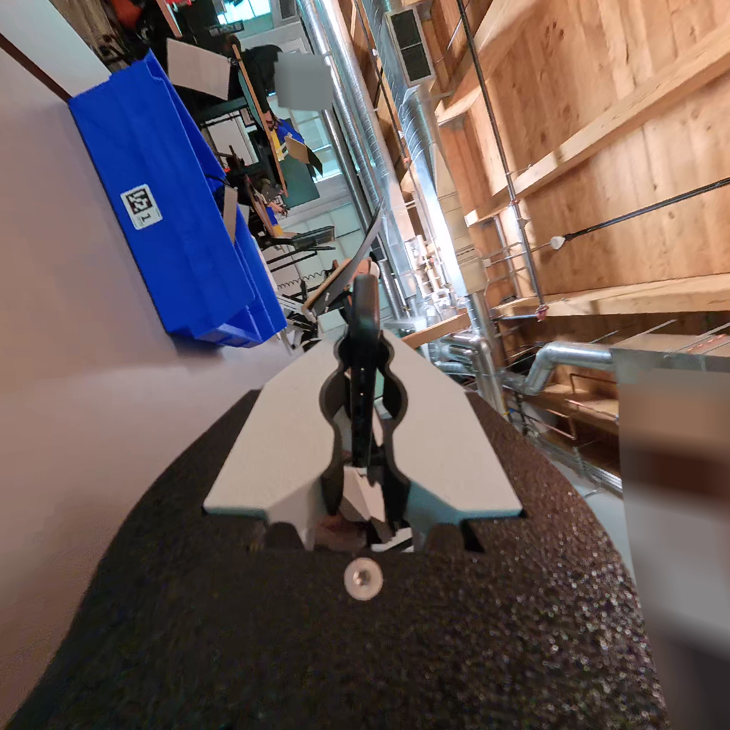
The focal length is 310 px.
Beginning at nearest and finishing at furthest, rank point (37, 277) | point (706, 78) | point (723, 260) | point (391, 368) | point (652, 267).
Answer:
point (391, 368), point (37, 277), point (706, 78), point (723, 260), point (652, 267)

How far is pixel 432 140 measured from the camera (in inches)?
133.52

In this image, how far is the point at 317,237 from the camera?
2.238 metres

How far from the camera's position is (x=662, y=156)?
2.137 m

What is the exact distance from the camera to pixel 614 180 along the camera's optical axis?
8.209ft

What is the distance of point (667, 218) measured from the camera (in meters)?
2.252

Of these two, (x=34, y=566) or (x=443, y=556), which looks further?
(x=34, y=566)

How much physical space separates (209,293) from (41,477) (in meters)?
0.217

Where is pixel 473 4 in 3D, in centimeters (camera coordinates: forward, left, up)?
(307.9, -107.0, 356.2)

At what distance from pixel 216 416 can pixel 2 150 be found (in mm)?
274

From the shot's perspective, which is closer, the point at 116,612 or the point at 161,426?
the point at 116,612

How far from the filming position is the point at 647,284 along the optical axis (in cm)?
251.5

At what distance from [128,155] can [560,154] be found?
309.9 cm

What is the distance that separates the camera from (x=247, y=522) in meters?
0.062

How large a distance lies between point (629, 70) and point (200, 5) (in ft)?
11.979

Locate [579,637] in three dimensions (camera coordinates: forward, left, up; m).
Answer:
(0.044, -0.030, -0.038)

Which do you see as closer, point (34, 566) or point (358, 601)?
point (358, 601)

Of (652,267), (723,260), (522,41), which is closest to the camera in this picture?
(723,260)

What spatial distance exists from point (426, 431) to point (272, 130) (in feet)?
12.022

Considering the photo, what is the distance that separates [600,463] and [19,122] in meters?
4.150

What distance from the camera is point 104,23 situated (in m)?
3.141

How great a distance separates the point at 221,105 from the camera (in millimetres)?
2617

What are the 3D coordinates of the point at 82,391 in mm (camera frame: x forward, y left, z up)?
(202, 183, -17)
